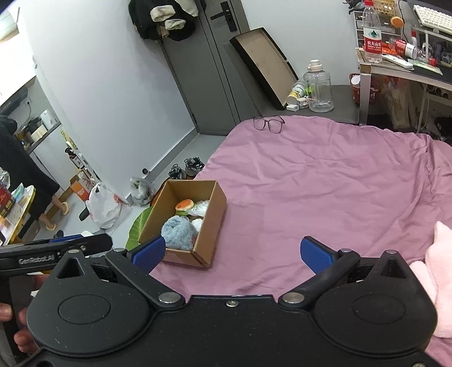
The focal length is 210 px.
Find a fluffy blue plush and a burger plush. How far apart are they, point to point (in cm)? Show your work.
Fluffy blue plush: pixel (179, 233), depth ≈ 43.9 cm
Burger plush: pixel (184, 204), depth ≈ 55.9 cm
Difference in the image plane ≈ 5.3 cm
Depth difference = 55.9 - 43.9 = 12.0 cm
Total distance = sqrt(difference in the image plane^2 + depth difference^2) = sqrt(5.3^2 + 12.0^2) = 13.1 cm
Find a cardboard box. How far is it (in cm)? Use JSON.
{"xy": [217, 203], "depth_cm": 50.9}
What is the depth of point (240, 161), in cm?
67.9
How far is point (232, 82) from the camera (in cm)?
136.0
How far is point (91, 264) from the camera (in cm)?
7.3
